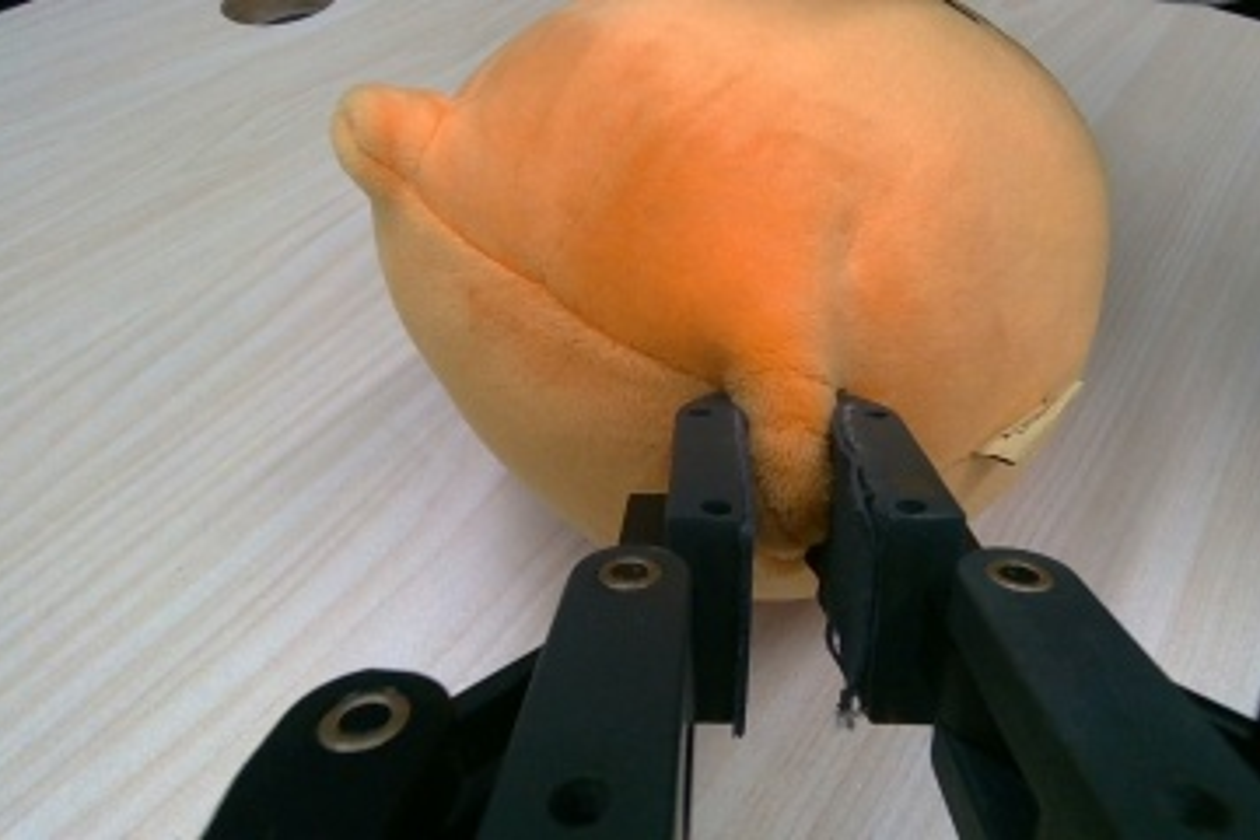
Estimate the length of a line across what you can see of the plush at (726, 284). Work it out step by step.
Actual size ≈ 10.8 cm
Endpoints: (449, 393), (1091, 142)
Size in the image = √((1091 − 449)² + (393 − 142)²) = 689 px
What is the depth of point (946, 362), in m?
0.103
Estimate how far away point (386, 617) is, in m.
0.165
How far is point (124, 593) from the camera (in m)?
0.168
